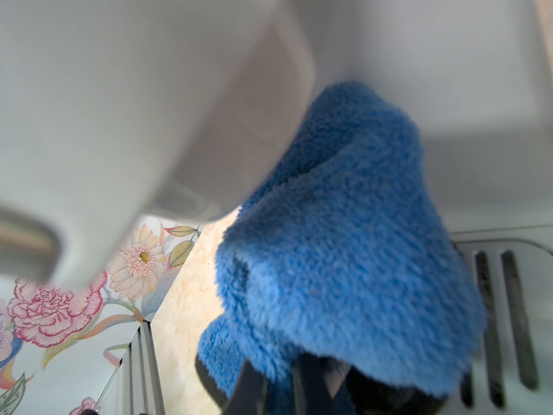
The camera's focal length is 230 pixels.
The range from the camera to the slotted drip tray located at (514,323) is 10 centimetres.
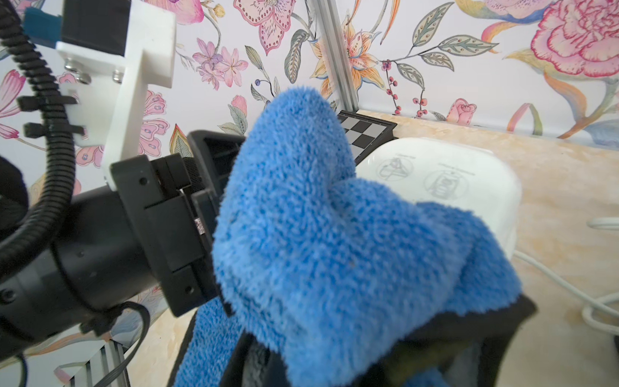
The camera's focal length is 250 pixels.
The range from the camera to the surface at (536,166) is 39 centimetres.
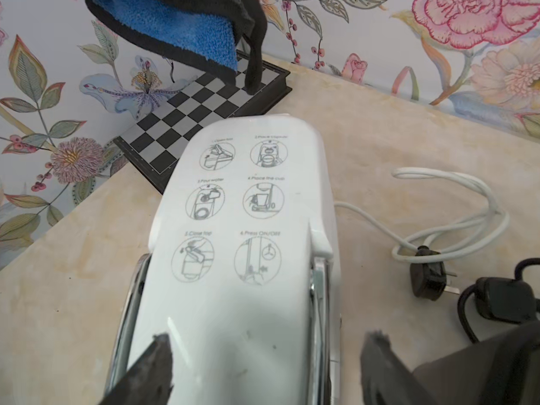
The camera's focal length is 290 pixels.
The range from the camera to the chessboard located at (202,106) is 53 centimetres.
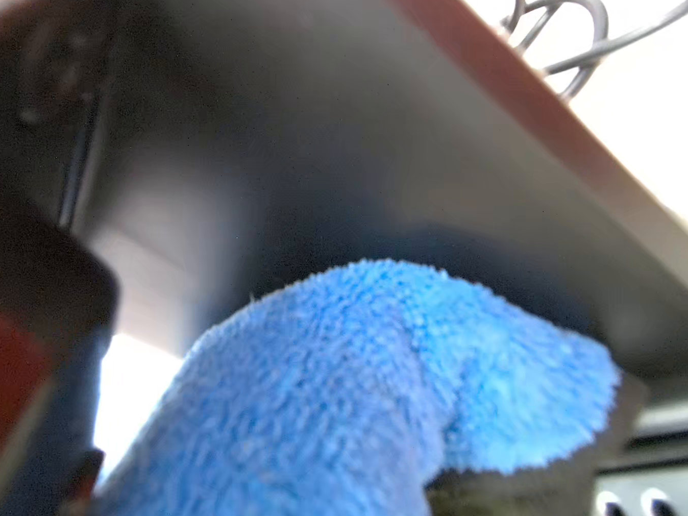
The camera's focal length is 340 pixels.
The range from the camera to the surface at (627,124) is 15 centimetres.
